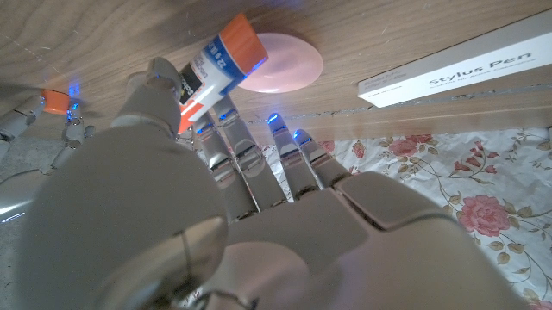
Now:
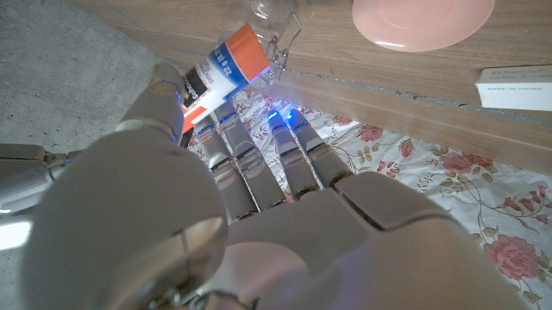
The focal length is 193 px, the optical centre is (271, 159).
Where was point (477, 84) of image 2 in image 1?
[359, 96]
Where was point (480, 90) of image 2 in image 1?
[365, 99]
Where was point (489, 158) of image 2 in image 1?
[427, 134]
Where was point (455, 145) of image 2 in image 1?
[396, 133]
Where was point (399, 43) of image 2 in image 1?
[281, 87]
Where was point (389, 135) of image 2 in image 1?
[340, 144]
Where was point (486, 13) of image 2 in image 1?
[317, 55]
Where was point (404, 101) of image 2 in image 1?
[328, 118]
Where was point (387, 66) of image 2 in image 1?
[293, 100]
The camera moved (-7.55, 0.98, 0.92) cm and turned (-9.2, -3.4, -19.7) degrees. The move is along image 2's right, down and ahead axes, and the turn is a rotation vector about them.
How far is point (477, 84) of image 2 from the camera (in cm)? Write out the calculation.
Same point in image 1: (359, 96)
Lens distortion: small, but non-square pixels can throw off triangulation
Estimated depth ≈ 20.4 cm
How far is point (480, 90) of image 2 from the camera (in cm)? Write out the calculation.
Same point in image 1: (365, 99)
Lens distortion: small, but non-square pixels can throw off triangulation
Estimated depth ≈ 21.1 cm
